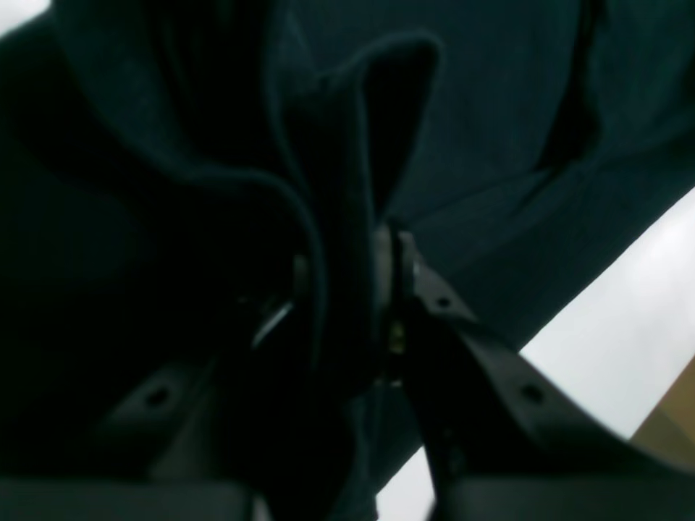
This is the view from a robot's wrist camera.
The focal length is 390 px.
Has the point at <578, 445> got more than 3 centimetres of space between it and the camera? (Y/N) Y
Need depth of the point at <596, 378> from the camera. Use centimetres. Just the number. 23.4
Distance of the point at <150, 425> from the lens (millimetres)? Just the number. 58
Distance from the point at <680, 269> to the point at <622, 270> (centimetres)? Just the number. 5.4
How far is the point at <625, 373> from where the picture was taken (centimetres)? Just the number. 24.0
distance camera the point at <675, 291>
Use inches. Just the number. 10.0
